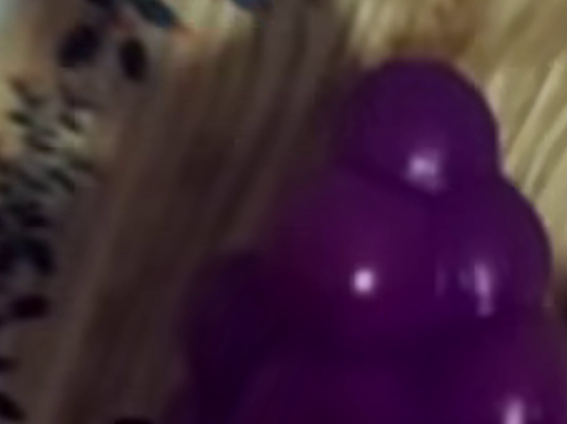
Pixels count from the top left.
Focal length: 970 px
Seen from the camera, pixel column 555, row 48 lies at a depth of 17.8 cm.
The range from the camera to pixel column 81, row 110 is 18.4 cm.
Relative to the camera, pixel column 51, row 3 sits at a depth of 17.8 cm.
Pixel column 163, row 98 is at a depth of 18.2 cm.
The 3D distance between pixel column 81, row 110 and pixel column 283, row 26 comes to 4.2 cm.
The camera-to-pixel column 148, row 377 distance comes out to 19.6 cm.
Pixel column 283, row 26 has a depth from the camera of 17.8 cm.
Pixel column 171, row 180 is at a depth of 18.6 cm.
